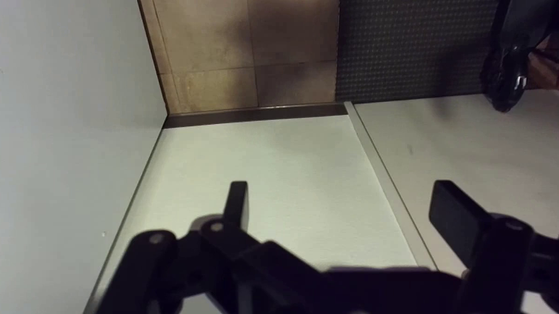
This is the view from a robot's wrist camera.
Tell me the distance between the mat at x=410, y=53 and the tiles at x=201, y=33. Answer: Roughly 0.86 meters.
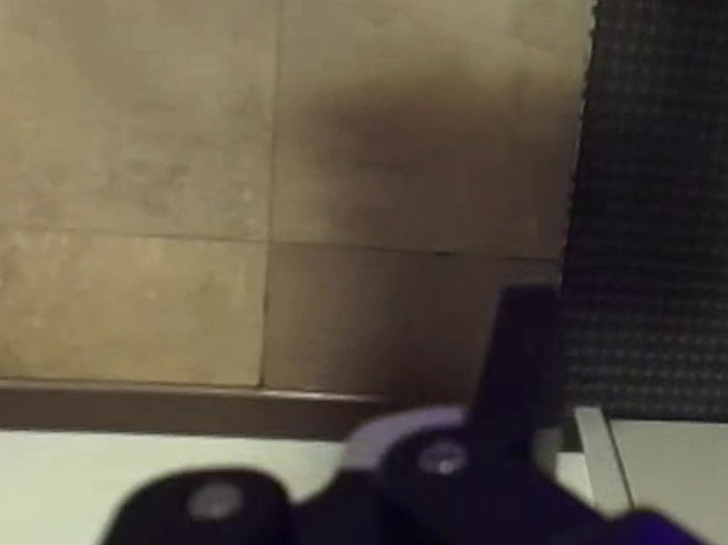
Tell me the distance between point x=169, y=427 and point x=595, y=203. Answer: Roughly 0.55 meters.
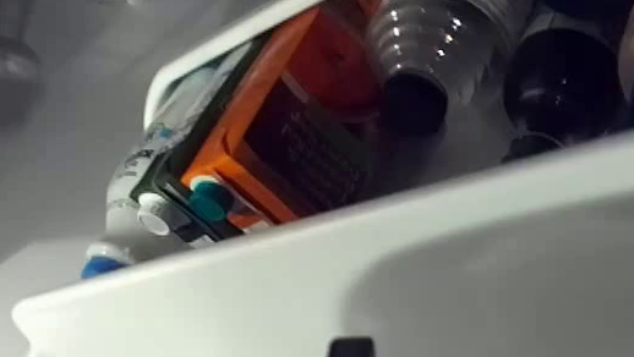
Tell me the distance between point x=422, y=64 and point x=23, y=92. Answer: Roughly 0.54 meters.
